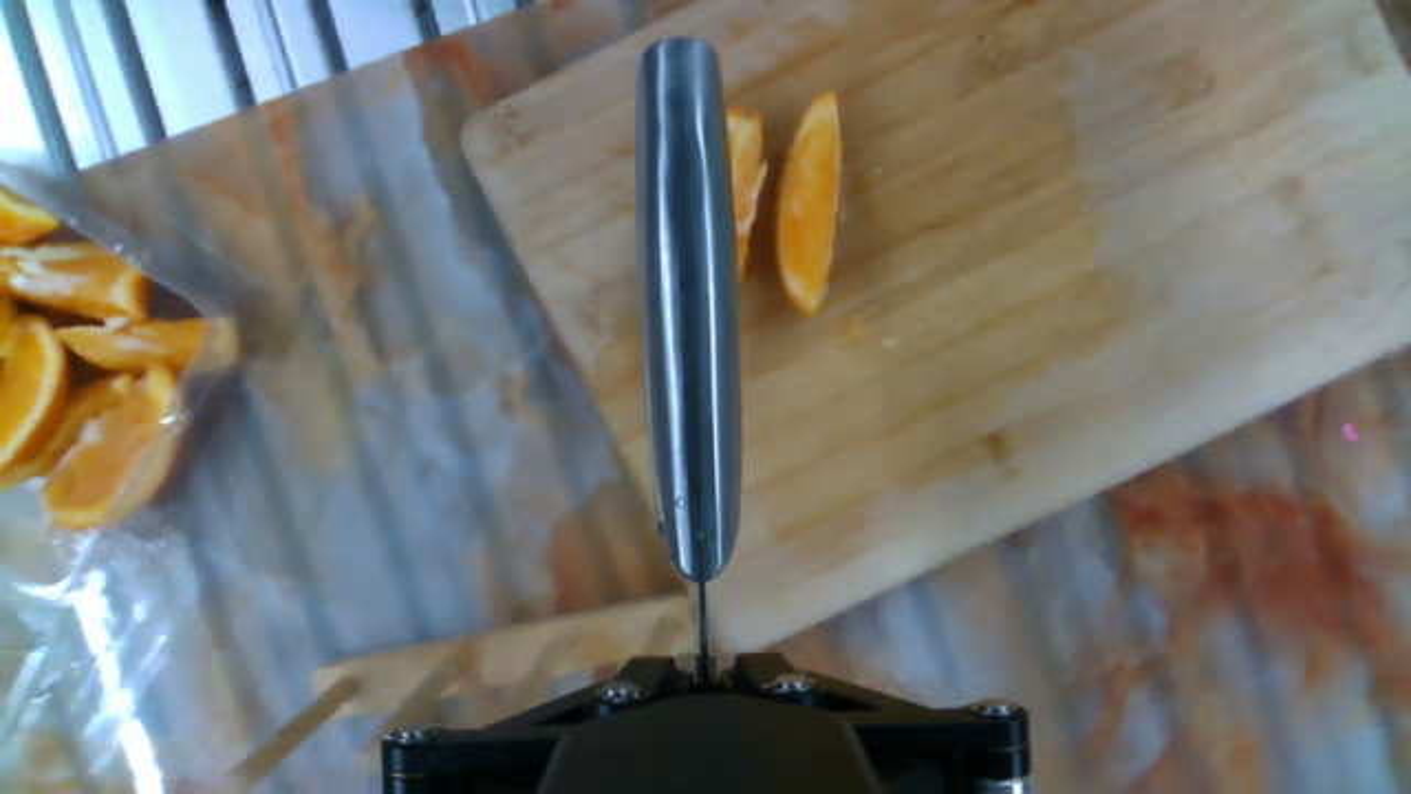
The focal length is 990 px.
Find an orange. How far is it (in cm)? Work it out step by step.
Position in the image: (810, 186)
Opposite edges: (801, 311), (816, 98)
Size in the image = √((816 − 801)² + (311 − 98)²) = 214 px
True size ≈ 7.8 cm
Depth = focal length × true size / size in the image = 990 × 7.8 / 214 = 36.1 cm
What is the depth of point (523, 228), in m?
0.39
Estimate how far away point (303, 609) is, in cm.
41.6
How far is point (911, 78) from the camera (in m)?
0.38
